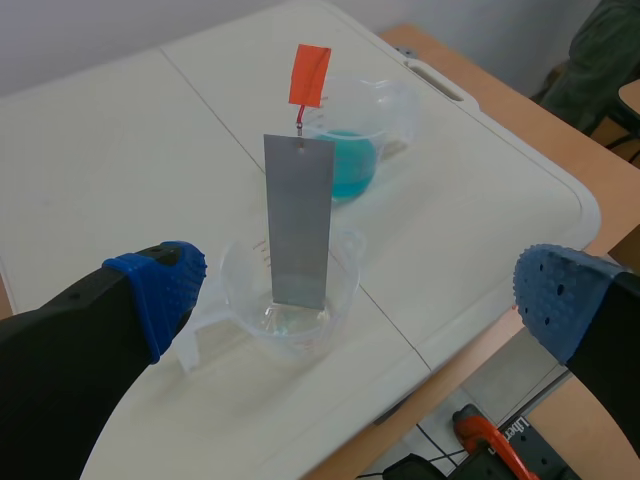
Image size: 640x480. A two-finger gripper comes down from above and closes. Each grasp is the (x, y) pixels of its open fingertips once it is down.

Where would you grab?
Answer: [[210, 294], [253, 287]]

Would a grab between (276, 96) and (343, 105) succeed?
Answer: Yes

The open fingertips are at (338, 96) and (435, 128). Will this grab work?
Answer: No

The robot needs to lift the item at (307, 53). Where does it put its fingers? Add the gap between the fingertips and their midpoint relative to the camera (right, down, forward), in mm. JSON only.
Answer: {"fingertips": [[275, 98], [341, 109]], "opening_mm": 44, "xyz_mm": [-9, -94, 256]}

